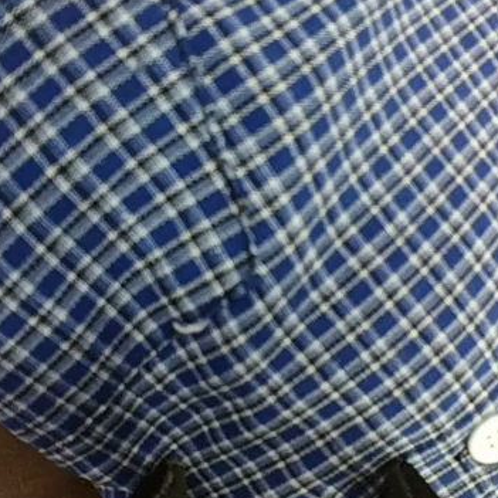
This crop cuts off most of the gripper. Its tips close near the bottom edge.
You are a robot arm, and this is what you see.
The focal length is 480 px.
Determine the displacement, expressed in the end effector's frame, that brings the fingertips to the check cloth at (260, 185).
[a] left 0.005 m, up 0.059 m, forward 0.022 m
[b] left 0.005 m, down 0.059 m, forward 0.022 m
a
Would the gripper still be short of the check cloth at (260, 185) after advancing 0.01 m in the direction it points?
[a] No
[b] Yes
b
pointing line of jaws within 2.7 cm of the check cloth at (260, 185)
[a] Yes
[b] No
b
